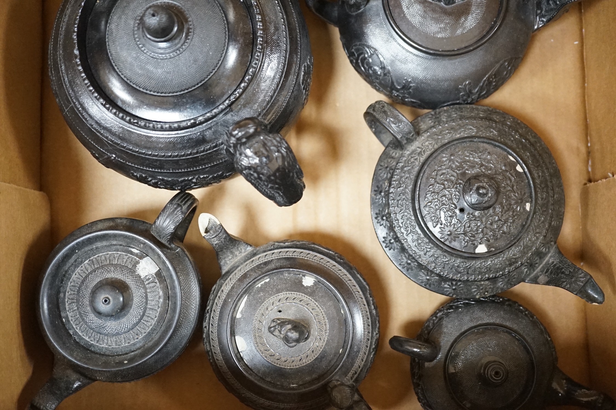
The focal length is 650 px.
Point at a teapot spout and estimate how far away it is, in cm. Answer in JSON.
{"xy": [567, 277], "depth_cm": 45.5}
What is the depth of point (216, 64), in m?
0.388
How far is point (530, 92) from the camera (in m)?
0.544
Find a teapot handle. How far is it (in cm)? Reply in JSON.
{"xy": [265, 162], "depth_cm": 36.3}
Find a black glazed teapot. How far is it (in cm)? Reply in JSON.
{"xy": [469, 202], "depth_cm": 43.3}
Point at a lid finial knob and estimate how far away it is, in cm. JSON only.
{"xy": [159, 23], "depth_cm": 36.6}
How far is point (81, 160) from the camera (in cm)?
53.5
